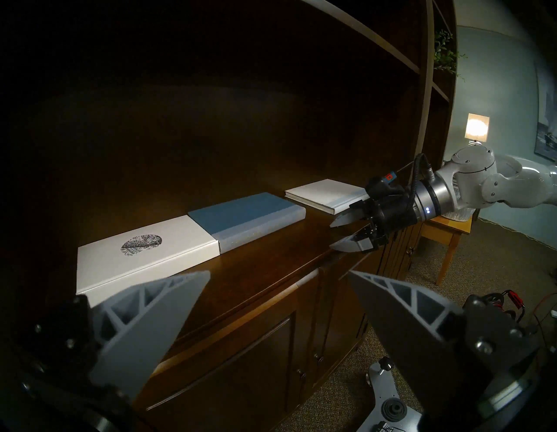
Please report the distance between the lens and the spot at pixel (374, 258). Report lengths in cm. 59.8 cm
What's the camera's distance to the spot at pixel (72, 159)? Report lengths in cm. 30.2 cm
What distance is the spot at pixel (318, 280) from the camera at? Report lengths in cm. 39.0 cm
